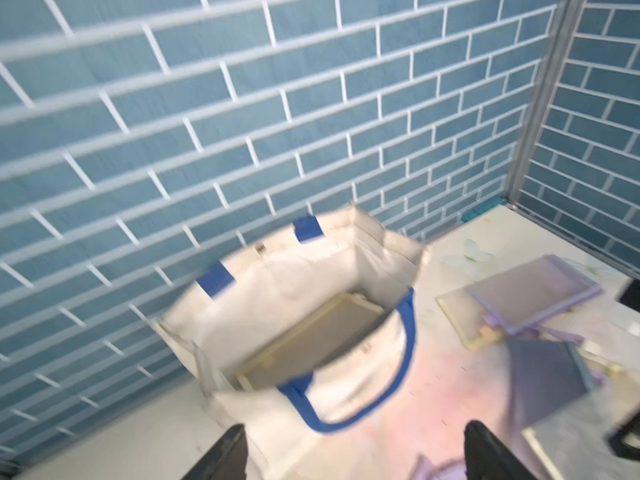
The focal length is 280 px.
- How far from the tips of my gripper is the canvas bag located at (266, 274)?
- ~37.3 centimetres.
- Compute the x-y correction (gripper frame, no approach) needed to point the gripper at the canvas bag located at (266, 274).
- 13.8 centimetres left; 12.7 centimetres down.
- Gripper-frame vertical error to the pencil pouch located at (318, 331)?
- 24.2 centimetres down.
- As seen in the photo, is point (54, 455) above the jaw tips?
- No.
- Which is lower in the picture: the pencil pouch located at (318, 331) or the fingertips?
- The fingertips.
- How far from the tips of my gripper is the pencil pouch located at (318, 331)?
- ~41.8 centimetres.
